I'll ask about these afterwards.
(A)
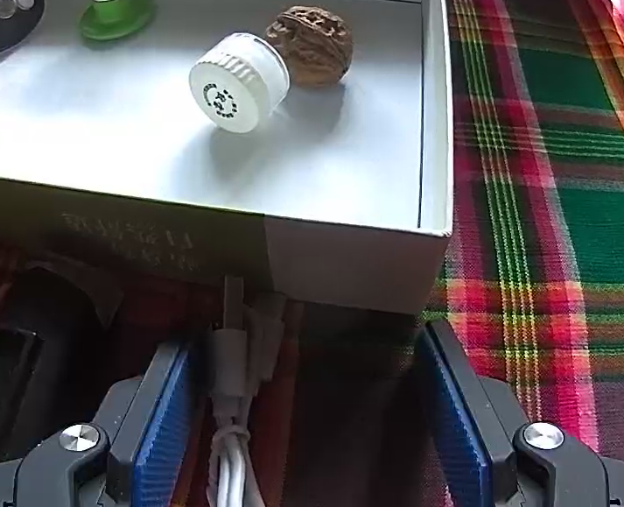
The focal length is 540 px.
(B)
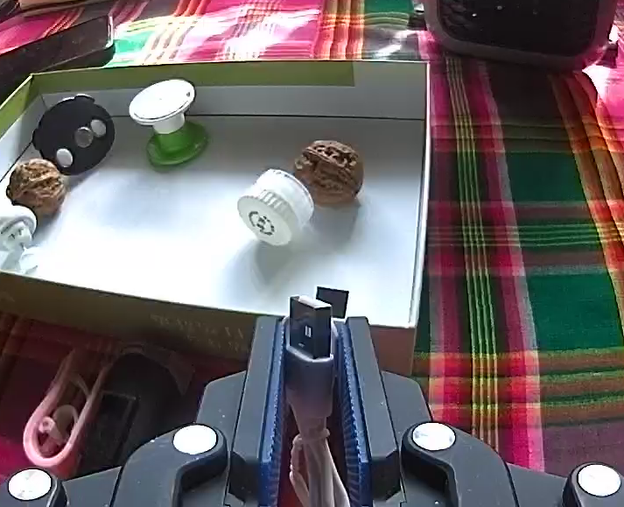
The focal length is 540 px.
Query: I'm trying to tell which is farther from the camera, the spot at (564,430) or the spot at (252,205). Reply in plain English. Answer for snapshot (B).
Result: Looks like the spot at (252,205).
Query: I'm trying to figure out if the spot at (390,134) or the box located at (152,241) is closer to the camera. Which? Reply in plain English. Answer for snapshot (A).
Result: That would be the box located at (152,241).
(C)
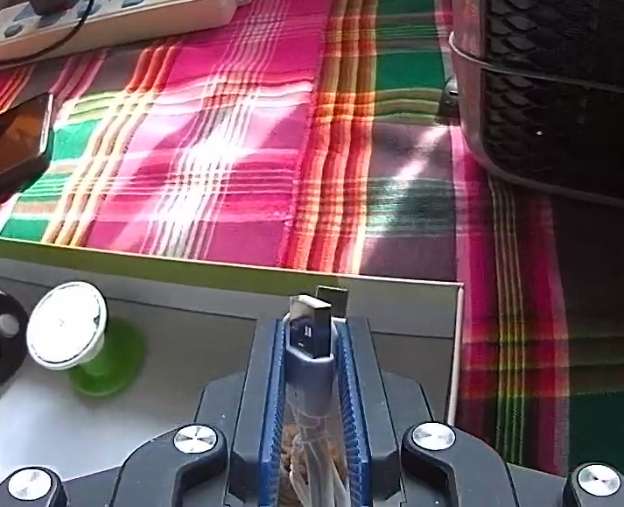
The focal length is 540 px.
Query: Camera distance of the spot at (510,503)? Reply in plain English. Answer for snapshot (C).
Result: The spot at (510,503) sits about 6.8 cm away.
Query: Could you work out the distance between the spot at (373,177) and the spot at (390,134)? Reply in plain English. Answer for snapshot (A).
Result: Around 1.9 cm, point to point.
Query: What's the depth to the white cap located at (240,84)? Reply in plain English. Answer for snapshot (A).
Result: Close to 14.8 cm.
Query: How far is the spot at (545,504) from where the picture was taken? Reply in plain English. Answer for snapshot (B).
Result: Somewhere near 7.2 cm.
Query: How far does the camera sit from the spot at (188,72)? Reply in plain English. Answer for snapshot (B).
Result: Roughly 27.2 cm from the viewpoint.
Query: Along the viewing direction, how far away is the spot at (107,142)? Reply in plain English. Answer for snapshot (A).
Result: Looks like 16.6 cm.
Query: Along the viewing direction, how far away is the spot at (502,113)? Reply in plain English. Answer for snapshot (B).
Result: About 27.0 cm.
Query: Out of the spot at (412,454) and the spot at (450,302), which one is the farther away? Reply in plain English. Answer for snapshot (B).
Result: The spot at (450,302) sits farther back.
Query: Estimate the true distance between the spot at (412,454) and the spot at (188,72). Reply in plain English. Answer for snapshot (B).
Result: ~24.5 cm
